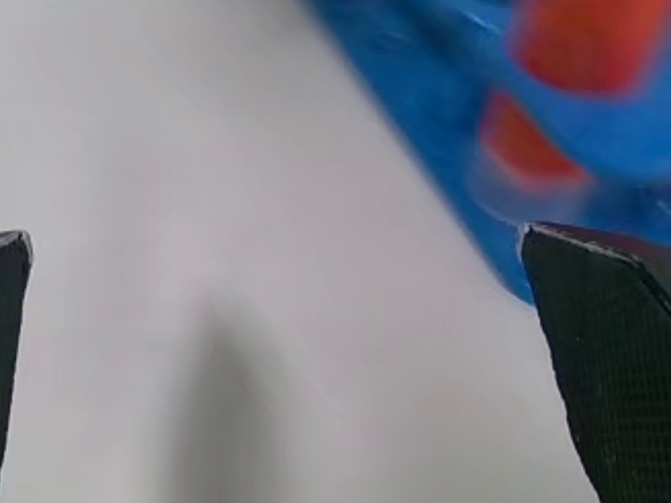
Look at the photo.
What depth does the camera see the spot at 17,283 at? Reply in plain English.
The photo places the spot at 17,283 at a depth of 9.6 cm.
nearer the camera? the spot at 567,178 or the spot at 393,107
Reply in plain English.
Of the spot at 567,178 and the spot at 393,107, the lower depth value goes to the spot at 567,178.
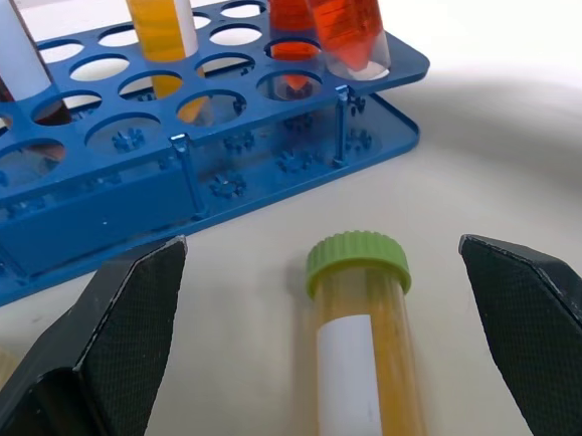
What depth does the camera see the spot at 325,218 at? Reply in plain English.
The photo places the spot at 325,218 at a depth of 18.1 cm.
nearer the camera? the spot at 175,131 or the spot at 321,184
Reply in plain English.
Of the spot at 175,131 and the spot at 321,184, the lower depth value goes to the spot at 175,131.
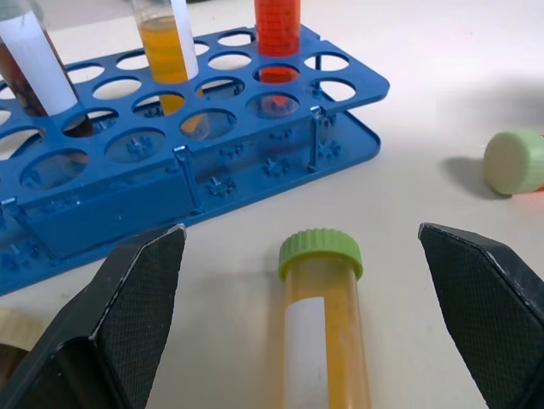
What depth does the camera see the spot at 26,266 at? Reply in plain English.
The photo places the spot at 26,266 at a depth of 16.4 cm.
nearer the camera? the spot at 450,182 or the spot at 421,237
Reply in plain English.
Of the spot at 450,182 and the spot at 421,237, the lower depth value goes to the spot at 421,237.
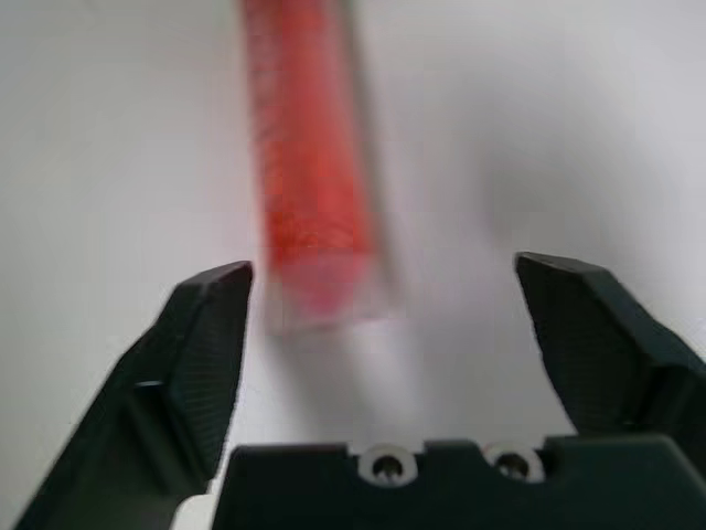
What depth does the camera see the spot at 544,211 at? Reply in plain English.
The photo places the spot at 544,211 at a depth of 13.0 cm.
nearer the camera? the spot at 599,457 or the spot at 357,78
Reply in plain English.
Of the spot at 599,457 and the spot at 357,78, the lower depth value goes to the spot at 599,457.
